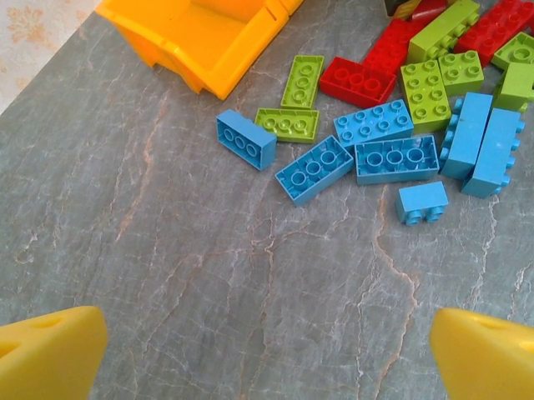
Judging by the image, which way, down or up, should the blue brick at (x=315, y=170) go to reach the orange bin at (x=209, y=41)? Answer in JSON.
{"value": "up"}
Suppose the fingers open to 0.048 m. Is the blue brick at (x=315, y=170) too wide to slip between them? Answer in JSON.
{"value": false}
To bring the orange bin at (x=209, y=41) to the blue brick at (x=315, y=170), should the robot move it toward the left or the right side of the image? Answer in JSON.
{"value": "right"}
